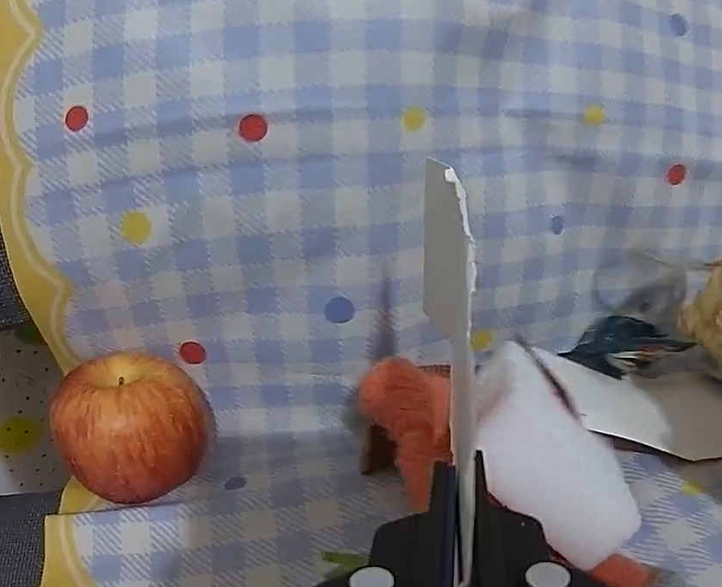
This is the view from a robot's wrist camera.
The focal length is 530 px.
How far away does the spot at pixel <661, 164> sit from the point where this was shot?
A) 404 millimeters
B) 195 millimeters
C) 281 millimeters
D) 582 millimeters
C
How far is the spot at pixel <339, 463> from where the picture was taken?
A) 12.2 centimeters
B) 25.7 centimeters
B
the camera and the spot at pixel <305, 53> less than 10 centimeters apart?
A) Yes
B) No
B
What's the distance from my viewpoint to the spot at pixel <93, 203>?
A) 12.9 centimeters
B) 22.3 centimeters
B
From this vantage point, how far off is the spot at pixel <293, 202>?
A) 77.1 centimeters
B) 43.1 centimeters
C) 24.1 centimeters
C
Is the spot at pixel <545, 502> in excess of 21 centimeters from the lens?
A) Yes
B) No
B
